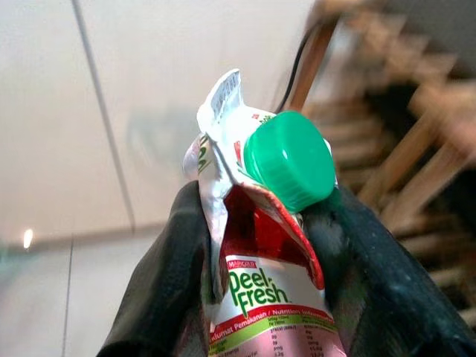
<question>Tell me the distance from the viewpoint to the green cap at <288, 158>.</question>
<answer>2.7 in.</answer>
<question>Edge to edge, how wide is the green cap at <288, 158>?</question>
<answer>1.0 in.</answer>
